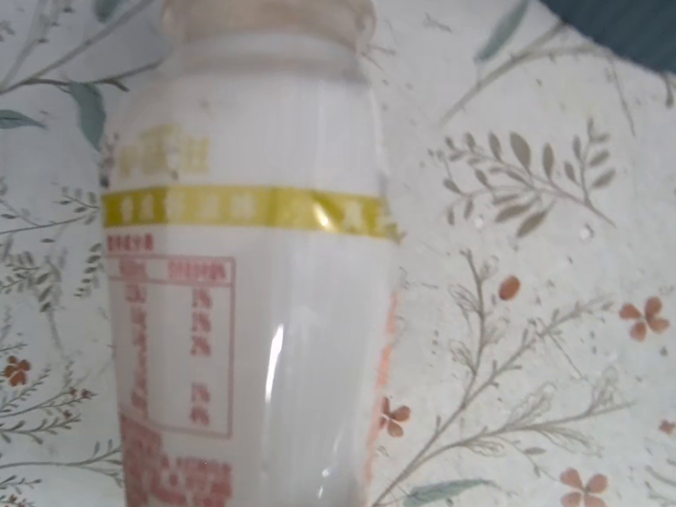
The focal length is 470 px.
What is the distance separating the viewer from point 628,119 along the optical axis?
0.573 ft

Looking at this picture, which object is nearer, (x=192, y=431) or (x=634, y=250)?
(x=192, y=431)

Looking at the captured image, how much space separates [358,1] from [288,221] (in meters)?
0.036

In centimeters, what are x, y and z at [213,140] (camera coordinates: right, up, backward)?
(-1.7, 1.4, -6.1)

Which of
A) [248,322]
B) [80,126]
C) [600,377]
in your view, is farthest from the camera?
[80,126]

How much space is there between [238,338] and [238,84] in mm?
32

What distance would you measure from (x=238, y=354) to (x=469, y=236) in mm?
129

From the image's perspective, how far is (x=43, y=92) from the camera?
0.650 feet

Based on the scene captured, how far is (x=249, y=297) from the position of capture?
0.201 feet

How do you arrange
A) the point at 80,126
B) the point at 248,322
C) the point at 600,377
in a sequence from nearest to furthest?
the point at 248,322, the point at 600,377, the point at 80,126

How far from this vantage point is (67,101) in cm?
19.7

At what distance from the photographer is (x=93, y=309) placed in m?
0.188

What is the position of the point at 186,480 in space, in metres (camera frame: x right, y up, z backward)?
(-0.022, -0.031, -0.063)

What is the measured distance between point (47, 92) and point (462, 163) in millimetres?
180

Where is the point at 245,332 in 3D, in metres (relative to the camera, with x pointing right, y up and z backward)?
(-0.013, -0.010, -0.061)

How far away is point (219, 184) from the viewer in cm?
6.0

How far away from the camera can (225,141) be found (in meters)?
0.061

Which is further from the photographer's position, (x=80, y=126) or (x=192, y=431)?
(x=80, y=126)

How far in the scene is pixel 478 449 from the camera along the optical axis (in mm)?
170

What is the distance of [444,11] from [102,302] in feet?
0.554

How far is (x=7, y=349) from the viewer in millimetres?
191

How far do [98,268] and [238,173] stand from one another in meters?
0.159

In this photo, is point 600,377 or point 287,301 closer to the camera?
point 287,301
